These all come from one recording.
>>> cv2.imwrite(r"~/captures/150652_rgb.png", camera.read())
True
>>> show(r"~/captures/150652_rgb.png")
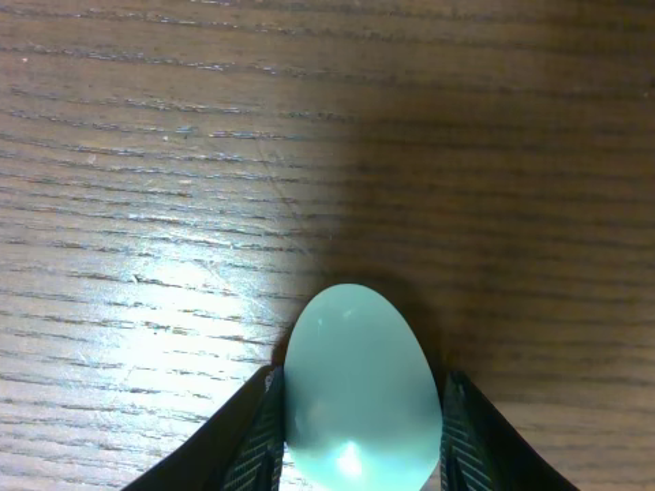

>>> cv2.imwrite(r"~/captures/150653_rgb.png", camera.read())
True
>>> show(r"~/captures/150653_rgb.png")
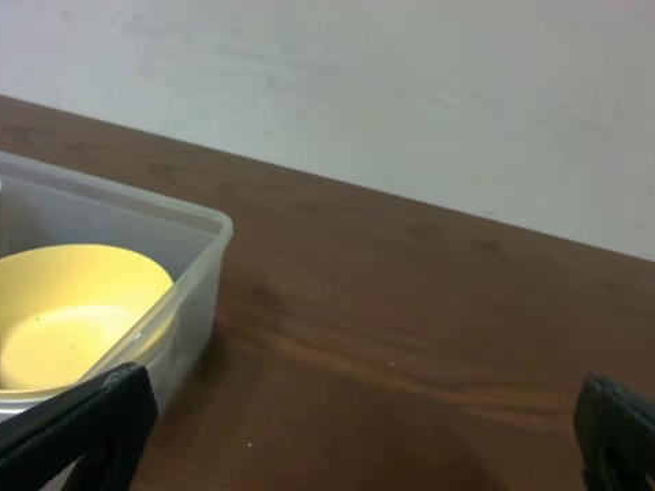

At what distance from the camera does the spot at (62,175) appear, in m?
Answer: 0.308 m
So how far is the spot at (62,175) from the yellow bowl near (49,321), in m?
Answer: 0.099 m
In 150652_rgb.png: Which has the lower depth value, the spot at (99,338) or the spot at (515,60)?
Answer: the spot at (515,60)
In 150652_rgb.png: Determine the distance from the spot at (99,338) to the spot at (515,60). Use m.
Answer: 0.103 m
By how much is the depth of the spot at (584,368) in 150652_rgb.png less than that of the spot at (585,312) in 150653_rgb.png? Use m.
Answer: 0.345 m
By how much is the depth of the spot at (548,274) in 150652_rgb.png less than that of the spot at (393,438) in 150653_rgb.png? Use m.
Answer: 0.196 m
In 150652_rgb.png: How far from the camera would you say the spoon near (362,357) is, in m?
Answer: 0.086 m
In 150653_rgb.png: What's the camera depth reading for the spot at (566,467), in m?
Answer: 0.282 m
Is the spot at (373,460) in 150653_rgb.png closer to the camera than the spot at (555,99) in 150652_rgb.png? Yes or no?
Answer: no
